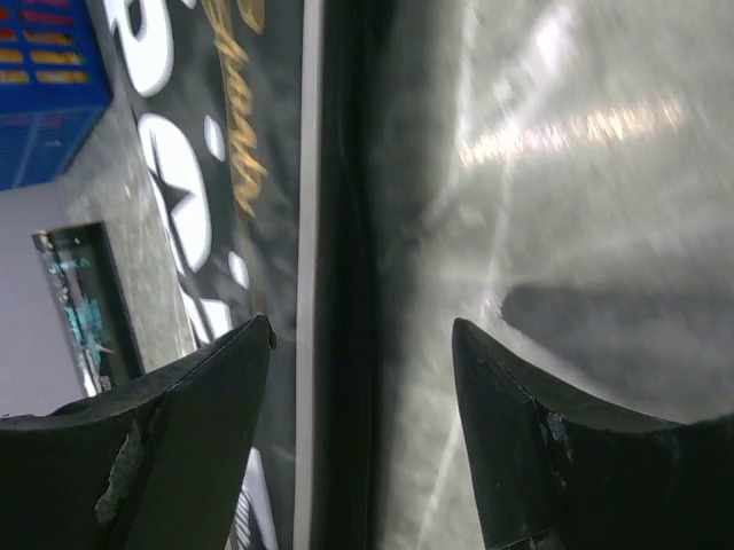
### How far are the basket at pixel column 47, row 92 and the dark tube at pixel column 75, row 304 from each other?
9.9 inches

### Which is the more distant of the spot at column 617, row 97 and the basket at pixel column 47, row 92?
The basket at pixel column 47, row 92

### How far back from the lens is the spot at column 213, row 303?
9.8 inches

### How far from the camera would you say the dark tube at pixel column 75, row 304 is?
20.0 inches

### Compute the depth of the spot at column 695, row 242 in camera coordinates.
4.2 inches

